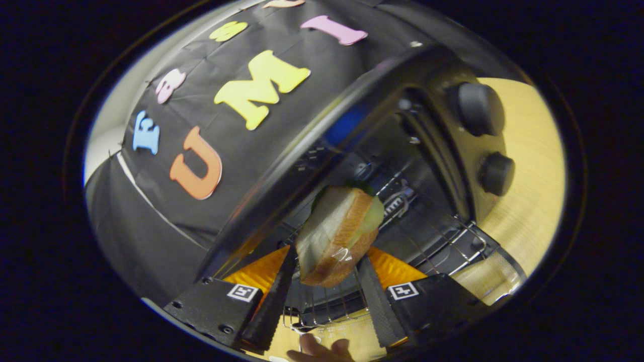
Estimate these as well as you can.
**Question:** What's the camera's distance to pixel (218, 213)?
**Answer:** 58.4 centimetres.

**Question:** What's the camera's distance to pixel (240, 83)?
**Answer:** 48.4 centimetres.

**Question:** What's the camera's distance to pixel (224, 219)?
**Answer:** 59.3 centimetres.

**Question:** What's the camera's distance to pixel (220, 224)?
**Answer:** 59.3 centimetres.

